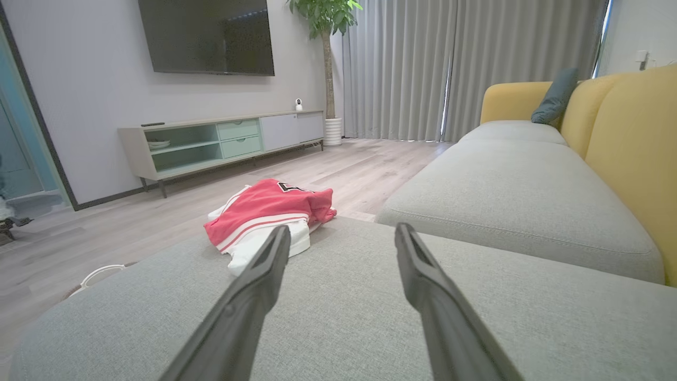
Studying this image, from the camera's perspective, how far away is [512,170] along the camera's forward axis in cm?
77.8

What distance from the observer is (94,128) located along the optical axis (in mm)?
1697

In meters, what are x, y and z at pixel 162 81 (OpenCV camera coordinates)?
(-1.370, -1.016, 1.985)

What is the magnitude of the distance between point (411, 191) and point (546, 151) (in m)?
0.76

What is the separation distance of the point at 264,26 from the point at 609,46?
320.0cm

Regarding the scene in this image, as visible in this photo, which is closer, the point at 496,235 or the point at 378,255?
the point at 378,255

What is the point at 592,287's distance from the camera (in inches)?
11.57

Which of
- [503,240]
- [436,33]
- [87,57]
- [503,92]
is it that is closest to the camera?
[503,240]

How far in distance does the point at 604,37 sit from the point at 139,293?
380.3 cm

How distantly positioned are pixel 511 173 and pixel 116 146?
238.9cm

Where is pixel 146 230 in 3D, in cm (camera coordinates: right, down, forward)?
(-106.0, 10.6, 142.0)

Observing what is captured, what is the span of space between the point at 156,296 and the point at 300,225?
21.0 cm

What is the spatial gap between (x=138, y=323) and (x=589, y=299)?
1.655 feet

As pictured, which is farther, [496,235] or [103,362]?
[496,235]

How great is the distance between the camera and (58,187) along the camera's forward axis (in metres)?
1.63

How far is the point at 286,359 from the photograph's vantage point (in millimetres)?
234

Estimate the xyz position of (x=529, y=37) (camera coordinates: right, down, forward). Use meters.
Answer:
(2.087, -1.902, 2.744)

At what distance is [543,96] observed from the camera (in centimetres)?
210.0

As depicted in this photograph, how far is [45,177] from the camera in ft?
5.54

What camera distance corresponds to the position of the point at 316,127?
10.439 ft

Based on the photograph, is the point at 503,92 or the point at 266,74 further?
the point at 266,74

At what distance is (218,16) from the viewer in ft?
7.21

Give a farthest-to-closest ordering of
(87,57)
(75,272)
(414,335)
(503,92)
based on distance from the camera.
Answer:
(503,92), (87,57), (75,272), (414,335)
